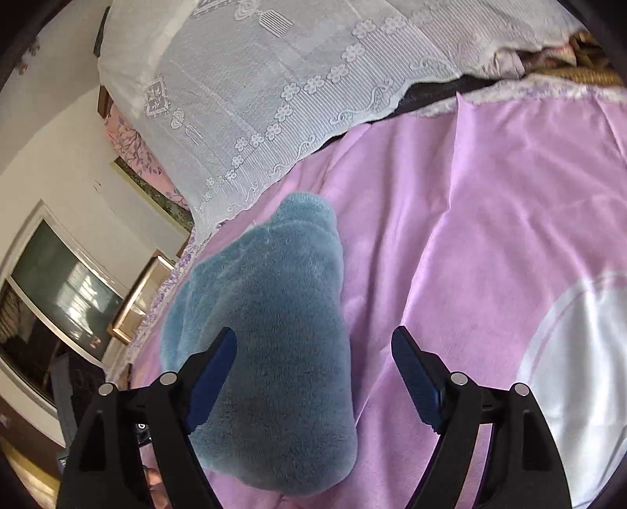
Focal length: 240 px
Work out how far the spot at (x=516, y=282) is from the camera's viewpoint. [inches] I'd say 4.7 inches.
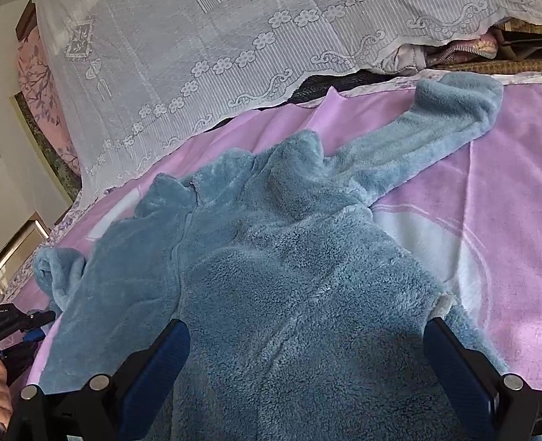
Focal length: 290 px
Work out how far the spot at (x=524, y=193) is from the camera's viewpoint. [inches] I'd say 6.3 inches.
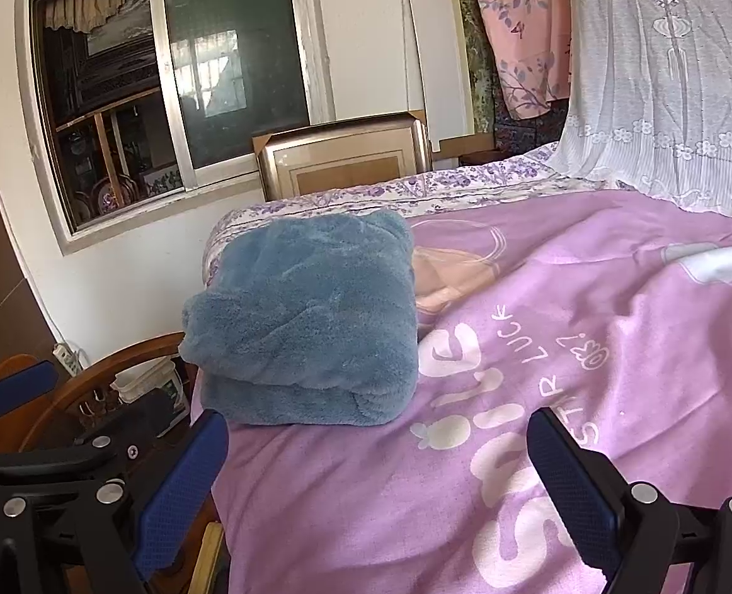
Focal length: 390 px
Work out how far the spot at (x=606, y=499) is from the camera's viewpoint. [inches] I'd say 2.5 inches.
